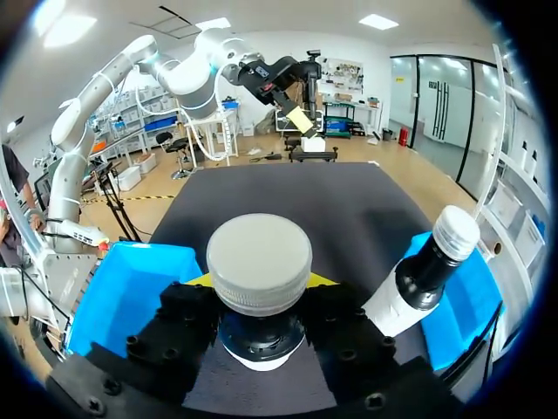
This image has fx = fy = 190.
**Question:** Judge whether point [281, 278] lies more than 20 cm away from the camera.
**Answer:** nope

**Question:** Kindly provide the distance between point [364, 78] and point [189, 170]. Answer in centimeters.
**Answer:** roughly 426.0 cm

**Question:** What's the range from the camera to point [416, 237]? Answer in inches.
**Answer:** Depth: 8.6 in.

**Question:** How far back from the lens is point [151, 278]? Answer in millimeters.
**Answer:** I'd say 257 mm.

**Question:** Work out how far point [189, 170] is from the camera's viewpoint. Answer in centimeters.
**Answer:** Its depth is about 234.0 cm.

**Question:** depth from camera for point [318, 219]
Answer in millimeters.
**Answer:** 385 mm or so.

